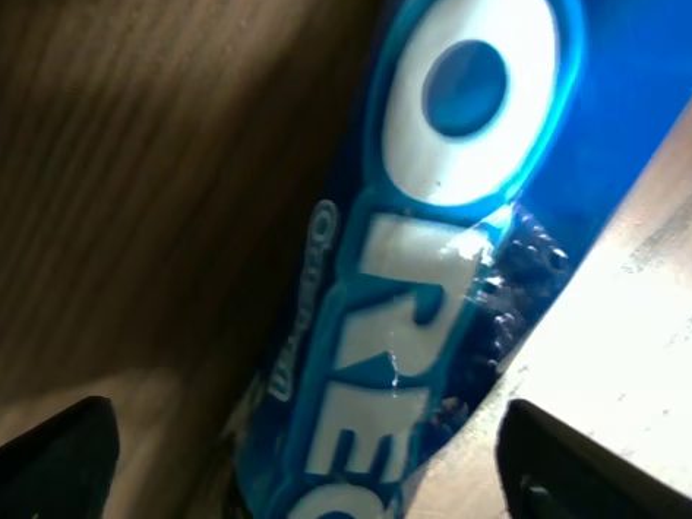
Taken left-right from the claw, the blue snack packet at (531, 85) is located 25 millimetres right.
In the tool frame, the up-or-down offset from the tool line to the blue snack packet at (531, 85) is 66 millimetres up.
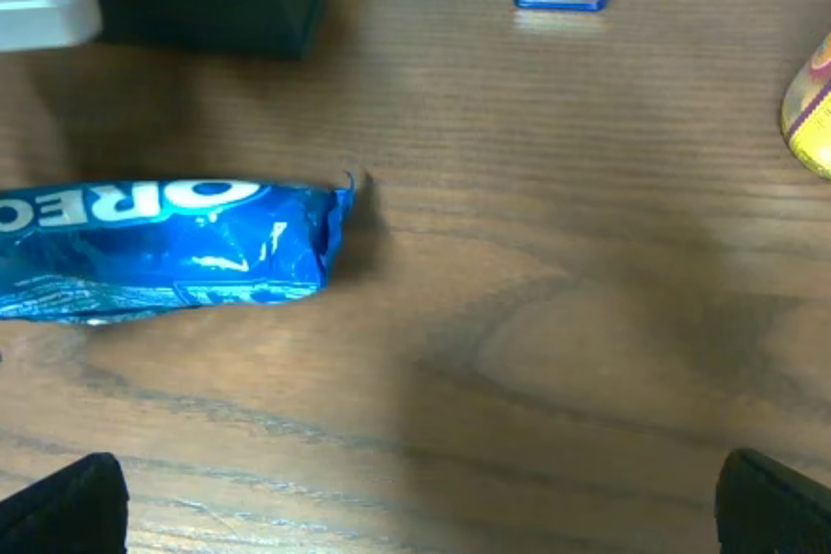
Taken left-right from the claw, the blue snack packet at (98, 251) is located 95 millimetres left.
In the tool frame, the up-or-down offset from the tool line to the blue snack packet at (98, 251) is 2 millimetres up.
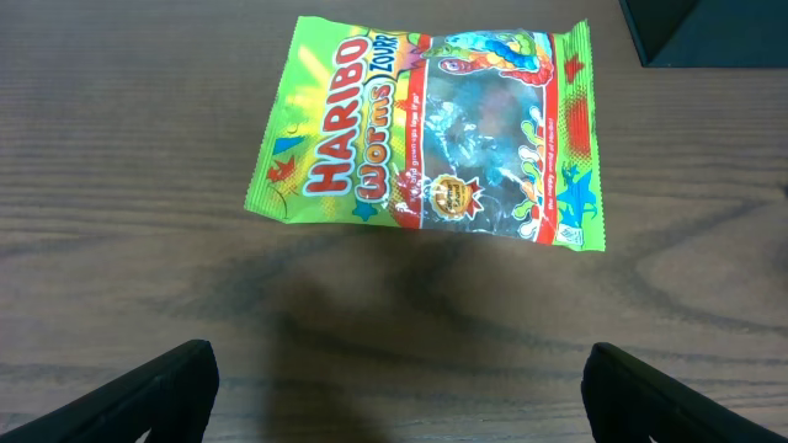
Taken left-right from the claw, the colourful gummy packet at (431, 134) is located 18 millimetres right.
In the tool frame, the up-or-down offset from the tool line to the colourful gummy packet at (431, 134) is 22 millimetres up.
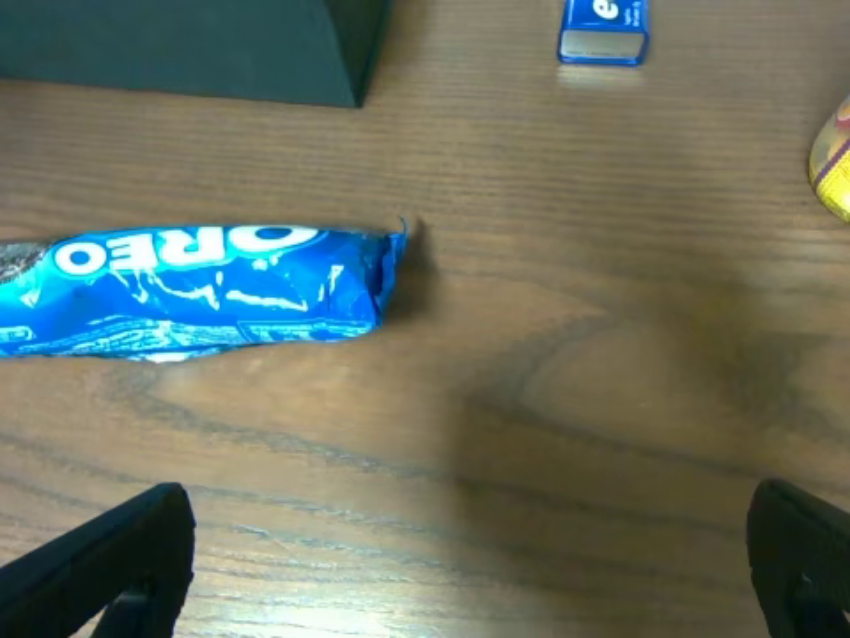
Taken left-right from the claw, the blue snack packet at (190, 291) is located 87 millimetres left.
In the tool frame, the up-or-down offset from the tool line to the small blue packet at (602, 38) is 78 millimetres up.
